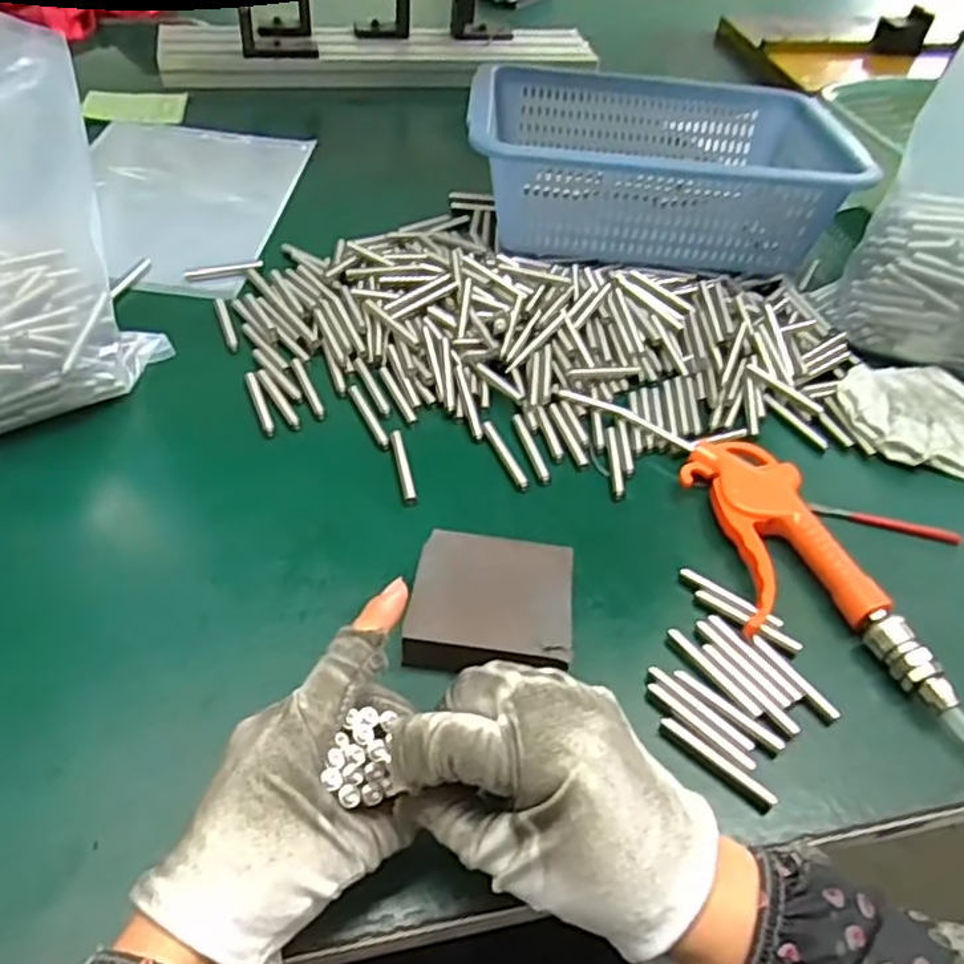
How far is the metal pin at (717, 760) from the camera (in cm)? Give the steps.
Opposite edges: (662, 720), (774, 807)
Physical span ≈ 6.5 cm
Span in the image = √((774 - 662)² + (807 - 720)²) = 142 px
Focal length ≈ 790 px
Distance = focal length × physical span / span in the image = 790 × 6.5 / 142 = 36.2 cm
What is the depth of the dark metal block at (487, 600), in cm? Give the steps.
Opposite edges: (406, 610), (572, 609)
Physical span ≈ 8.5 cm
Span in the image = √((572 - 406)² + (610 - 609)²) = 166 px
Distance = focal length × physical span / span in the image = 790 × 8.5 / 166 = 40.5 cm
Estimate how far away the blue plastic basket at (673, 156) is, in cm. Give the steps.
Opposite edges: (468, 141), (880, 176)
Physical span ≈ 35.0 cm
Span in the image = √((880 - 468)² + (176 - 141)²) = 413 px
Distance = focal length × physical span / span in the image = 790 × 35.0 / 413 = 66.9 cm
